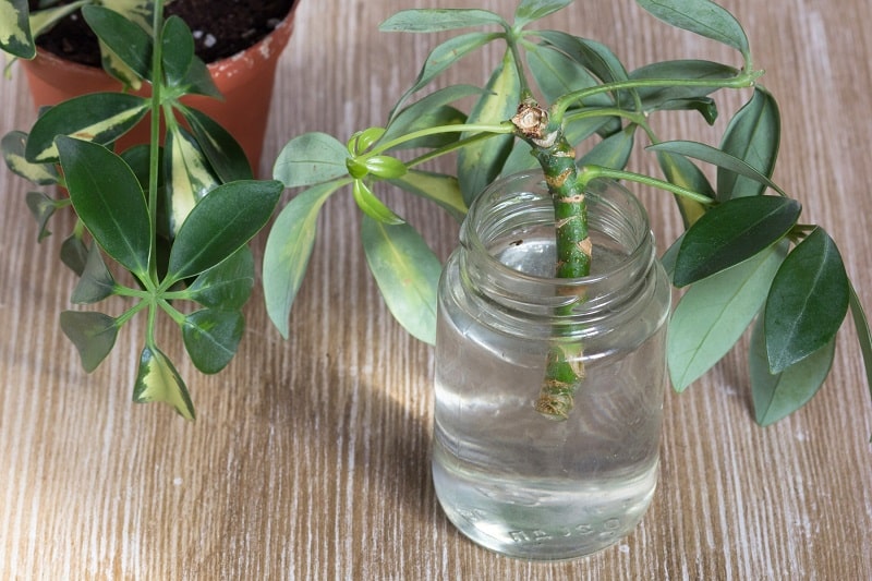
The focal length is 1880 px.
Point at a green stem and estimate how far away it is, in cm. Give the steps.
Position in the image: (567, 250)
Endpoints: (532, 99), (567, 415)
Apparent size = √((567 - 532)² + (415 - 99)²) = 318 px
Physical size ≈ 9.3 cm
Depth = focal length · physical size / apparent size = 1880 · 9.3 / 318 = 55.0 cm
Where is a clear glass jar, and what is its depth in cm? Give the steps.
Position in the image: (508, 368)
Endpoints: (541, 176), (541, 558)
Apparent size = 558 - 176 = 382 px
Physical size ≈ 12.0 cm
Depth = focal length · physical size / apparent size = 1880 · 12.0 / 382 = 59.1 cm
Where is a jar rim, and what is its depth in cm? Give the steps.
Position in the image: (540, 190)
Endpoints: (465, 220), (651, 233)
Apparent size = √((651 - 465)² + (233 - 220)²) = 186 px
Physical size ≈ 5.6 cm
Depth = focal length · physical size / apparent size = 1880 · 5.6 / 186 = 56.6 cm
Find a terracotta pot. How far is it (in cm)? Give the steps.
Position in the image: (226, 74)
Endpoints: (29, 85), (271, 92)
Apparent size = √((271 - 29)² + (92 - 85)²) = 242 px
Physical size ≈ 8.7 cm
Depth = focal length · physical size / apparent size = 1880 · 8.7 / 242 = 67.6 cm
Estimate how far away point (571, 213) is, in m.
0.545
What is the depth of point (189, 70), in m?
0.623
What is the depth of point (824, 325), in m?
0.532
